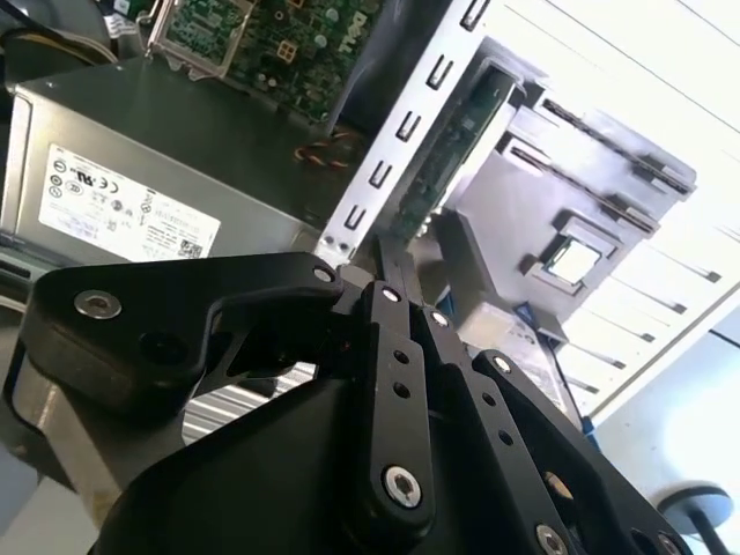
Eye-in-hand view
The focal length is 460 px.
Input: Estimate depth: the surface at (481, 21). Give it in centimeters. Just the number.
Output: 15.7
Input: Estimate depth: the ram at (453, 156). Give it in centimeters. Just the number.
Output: 28.6
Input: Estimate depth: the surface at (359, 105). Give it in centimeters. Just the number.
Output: 19.0
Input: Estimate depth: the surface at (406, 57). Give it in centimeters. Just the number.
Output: 17.6
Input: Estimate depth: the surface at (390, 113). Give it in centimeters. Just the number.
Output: 17.4
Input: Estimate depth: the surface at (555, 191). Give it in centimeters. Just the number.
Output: 35.7
